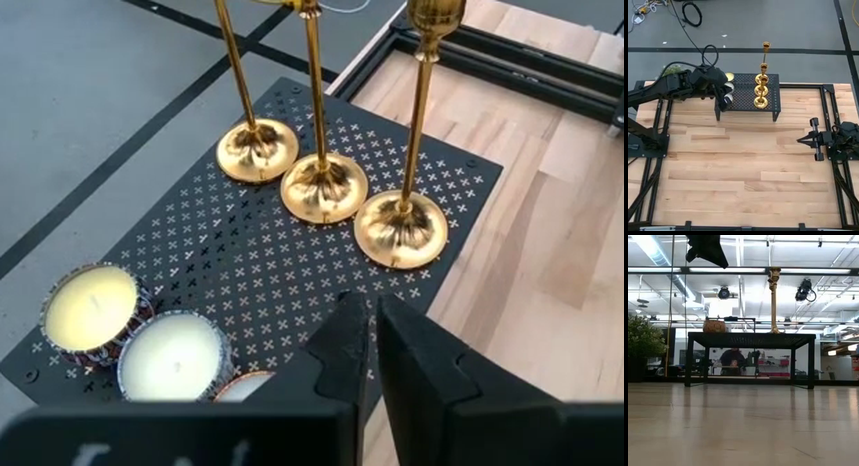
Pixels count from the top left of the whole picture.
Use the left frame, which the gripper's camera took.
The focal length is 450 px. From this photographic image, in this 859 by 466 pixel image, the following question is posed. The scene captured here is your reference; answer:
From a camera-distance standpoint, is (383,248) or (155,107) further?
(155,107)

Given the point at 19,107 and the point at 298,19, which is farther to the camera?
the point at 298,19

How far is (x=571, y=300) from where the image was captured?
43.2 cm

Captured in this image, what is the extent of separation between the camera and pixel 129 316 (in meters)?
0.267

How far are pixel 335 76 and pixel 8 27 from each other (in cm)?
158.2

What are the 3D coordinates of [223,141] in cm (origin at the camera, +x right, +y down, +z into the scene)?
(-7.2, -7.6, 37.4)

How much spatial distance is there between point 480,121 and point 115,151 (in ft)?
4.879

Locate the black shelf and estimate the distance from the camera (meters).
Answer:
[232, 262], 0.323 meters

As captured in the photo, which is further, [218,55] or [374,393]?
[218,55]

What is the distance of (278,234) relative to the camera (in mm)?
333

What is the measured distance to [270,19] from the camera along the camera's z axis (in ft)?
6.876

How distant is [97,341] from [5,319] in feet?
4.517

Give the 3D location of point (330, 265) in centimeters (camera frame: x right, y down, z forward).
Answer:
(1.3, 2.3, 31.6)

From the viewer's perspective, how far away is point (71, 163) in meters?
1.686

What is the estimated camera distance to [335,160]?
13.75 inches

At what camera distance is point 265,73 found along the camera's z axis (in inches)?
74.43

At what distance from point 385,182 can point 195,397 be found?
0.682ft

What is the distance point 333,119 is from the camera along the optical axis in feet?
1.285
